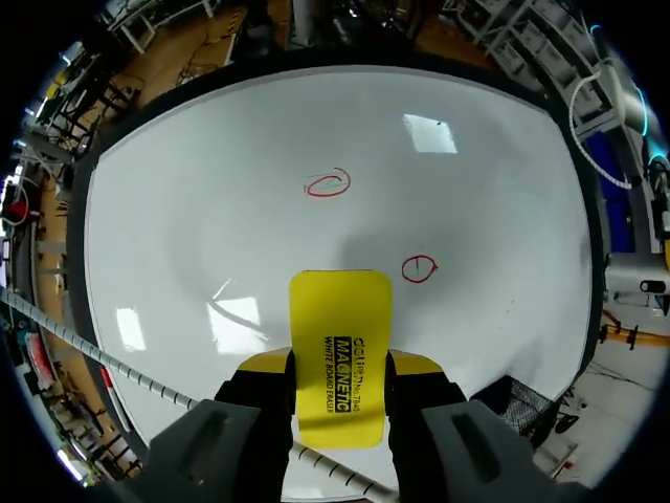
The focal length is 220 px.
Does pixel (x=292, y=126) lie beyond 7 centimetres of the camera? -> Yes
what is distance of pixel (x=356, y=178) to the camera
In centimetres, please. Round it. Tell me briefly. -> In camera coordinates, pixel (x=356, y=178) has a depth of 19 centimetres.
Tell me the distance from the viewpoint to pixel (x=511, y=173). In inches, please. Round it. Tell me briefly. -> Along the camera's viewing axis, pixel (x=511, y=173) is 8 inches out.
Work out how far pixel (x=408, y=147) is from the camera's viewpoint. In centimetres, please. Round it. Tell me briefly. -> From where the picture was taken, pixel (x=408, y=147) is about 19 centimetres away.
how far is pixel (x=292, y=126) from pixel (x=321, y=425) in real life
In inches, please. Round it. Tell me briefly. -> Pixel (x=292, y=126) lies at a distance from pixel (x=321, y=425) of about 9 inches.
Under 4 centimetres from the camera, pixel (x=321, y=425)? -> No
